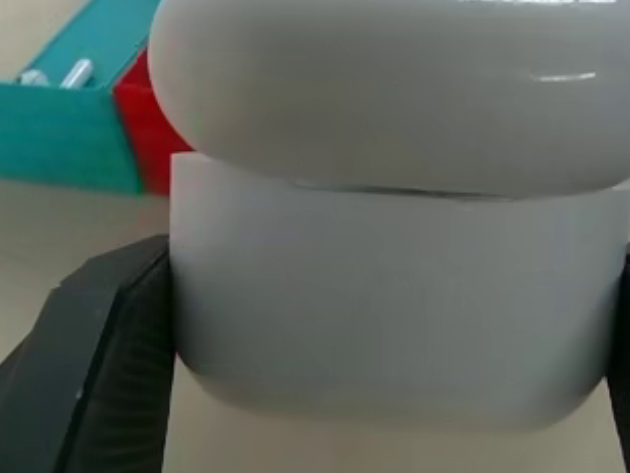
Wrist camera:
Judging from the image, how far is the surface at column 498, row 66 from the surface at column 232, row 275 in cm? Roughly is fine. Write numbers in words.
Answer: Three centimetres.
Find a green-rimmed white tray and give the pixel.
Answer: No green-rimmed white tray visible.
How far away from the viewer does the surface at column 236, row 160 sit in cm? Roughly is fine. Write numbers in words.
Answer: Eight centimetres.
